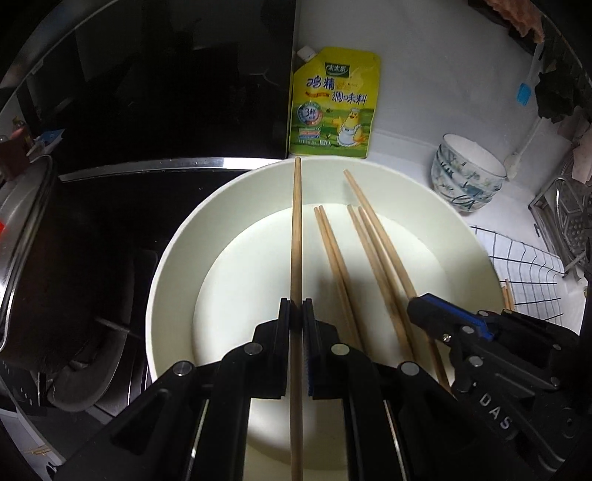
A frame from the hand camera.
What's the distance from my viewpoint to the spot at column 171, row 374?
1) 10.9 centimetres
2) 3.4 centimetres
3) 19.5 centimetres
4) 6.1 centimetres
4) 6.1 centimetres
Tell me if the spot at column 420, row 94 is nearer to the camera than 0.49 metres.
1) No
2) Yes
2) Yes
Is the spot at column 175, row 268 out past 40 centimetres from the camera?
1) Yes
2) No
2) No
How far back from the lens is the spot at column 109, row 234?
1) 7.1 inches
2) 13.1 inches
1) 7.1 inches
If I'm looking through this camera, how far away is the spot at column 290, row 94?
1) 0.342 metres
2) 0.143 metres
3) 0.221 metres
3) 0.221 metres
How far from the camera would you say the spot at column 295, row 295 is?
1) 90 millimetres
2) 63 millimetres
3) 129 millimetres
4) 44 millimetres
3) 129 millimetres
